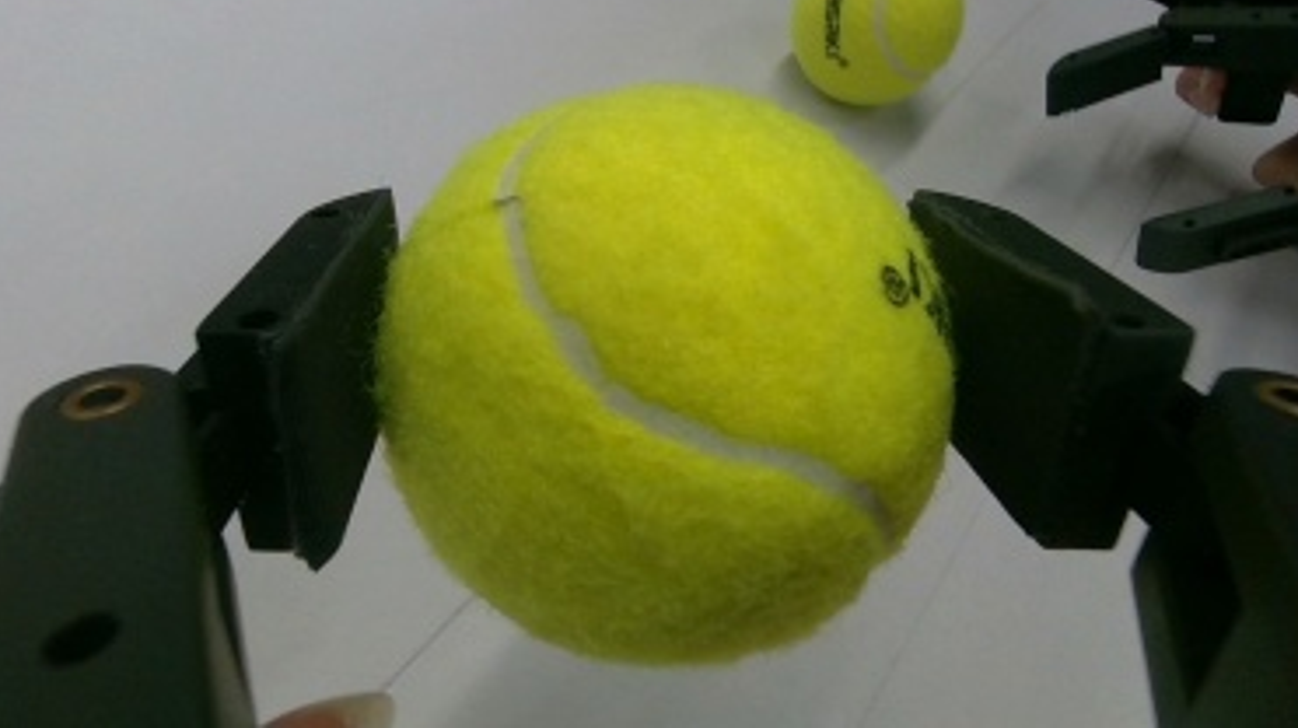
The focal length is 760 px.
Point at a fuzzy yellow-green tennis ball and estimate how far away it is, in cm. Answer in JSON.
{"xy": [666, 358], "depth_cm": 5.9}
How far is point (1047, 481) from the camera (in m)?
0.078
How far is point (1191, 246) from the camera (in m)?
0.238
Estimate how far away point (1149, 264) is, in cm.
24.8
